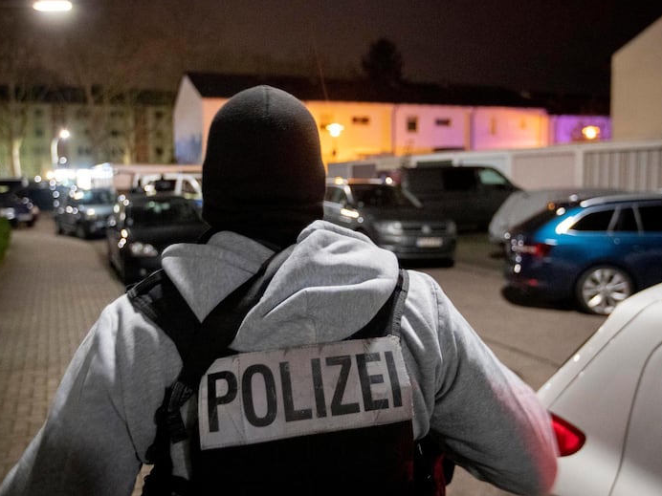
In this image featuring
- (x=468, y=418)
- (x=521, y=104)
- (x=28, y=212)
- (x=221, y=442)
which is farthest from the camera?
(x=521, y=104)

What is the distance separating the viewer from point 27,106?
49140 millimetres

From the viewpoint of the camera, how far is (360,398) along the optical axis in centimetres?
133

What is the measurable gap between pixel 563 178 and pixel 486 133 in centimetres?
3178

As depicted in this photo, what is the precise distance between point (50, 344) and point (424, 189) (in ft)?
46.4

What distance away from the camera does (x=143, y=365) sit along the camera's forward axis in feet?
4.18

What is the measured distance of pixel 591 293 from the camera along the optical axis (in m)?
9.38

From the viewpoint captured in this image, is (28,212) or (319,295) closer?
(319,295)

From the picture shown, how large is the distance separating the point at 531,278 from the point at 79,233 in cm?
1704

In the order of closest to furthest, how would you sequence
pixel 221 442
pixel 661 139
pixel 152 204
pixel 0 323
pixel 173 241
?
pixel 221 442
pixel 0 323
pixel 173 241
pixel 152 204
pixel 661 139

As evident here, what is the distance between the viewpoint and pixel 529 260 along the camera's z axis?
962 cm

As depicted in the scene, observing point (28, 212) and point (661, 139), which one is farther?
point (28, 212)

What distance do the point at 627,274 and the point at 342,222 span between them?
681 centimetres

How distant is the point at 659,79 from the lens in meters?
19.7

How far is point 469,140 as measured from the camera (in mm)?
50326

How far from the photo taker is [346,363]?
1.33 metres

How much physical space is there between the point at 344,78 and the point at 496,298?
4916cm

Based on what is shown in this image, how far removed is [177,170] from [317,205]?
1291 inches

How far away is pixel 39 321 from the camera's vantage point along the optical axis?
9370 millimetres

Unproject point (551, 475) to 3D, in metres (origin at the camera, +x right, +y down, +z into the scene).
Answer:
(0.52, 0.54, 1.60)

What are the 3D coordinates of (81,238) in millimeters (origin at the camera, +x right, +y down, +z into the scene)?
(-8396, -322, 22748)

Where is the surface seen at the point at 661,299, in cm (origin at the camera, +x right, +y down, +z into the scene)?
(99, 15, 204)

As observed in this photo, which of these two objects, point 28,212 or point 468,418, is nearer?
point 468,418
